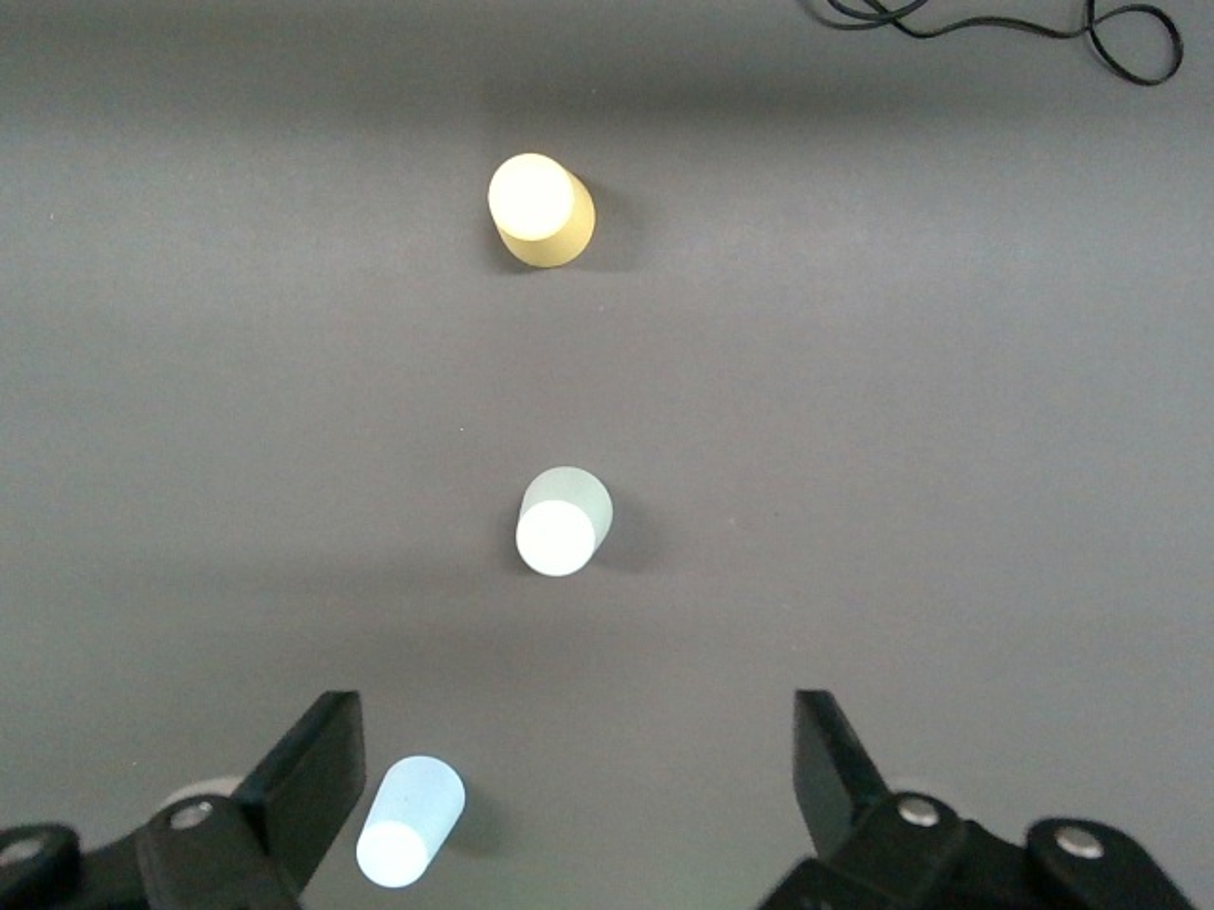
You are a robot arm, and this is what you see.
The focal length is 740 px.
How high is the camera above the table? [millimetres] 595 mm
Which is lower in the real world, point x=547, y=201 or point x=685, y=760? point x=685, y=760
